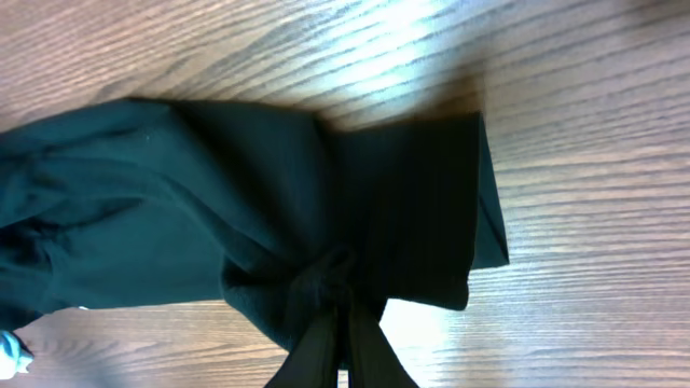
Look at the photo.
Depth estimate for point column 18, row 338, please.
Answer:
20 inches.
How far from the camera would you say point column 78, row 337 is?
Answer:
18 inches.
Estimate the camera's range to point column 495, row 324.
Answer:
11 inches.
